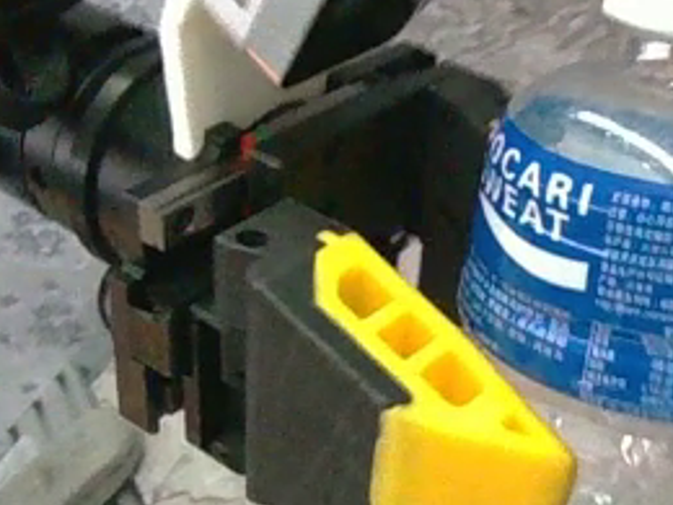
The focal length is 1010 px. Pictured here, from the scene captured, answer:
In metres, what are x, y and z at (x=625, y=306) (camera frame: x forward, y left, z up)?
(0.167, -0.049, -0.009)

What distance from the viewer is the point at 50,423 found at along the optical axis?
0.865 meters

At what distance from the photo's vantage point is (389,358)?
0.598ft

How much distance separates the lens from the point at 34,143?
0.257 meters

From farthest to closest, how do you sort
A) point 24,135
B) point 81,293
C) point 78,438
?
point 81,293
point 78,438
point 24,135

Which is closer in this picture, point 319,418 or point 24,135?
point 319,418

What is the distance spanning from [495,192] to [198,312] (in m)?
0.065

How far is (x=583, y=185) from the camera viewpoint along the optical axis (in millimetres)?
166

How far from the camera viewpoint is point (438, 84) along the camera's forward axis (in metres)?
0.247

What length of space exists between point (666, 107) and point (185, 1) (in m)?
0.093

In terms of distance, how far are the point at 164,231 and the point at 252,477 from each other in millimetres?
52

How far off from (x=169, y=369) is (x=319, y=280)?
4.4cm

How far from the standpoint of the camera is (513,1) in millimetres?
742

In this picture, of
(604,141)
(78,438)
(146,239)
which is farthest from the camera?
(78,438)

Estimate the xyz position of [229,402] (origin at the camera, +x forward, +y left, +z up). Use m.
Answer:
(0.223, 0.022, -0.032)

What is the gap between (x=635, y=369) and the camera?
171 mm

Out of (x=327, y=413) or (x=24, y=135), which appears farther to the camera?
(x=24, y=135)

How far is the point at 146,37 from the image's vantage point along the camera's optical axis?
0.874 ft

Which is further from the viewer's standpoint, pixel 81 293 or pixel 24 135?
pixel 81 293

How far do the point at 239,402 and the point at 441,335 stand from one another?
0.176ft

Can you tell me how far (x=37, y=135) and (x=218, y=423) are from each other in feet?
0.278

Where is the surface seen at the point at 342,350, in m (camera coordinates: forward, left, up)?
(0.180, -0.002, -0.017)

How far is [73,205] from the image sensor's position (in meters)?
0.252
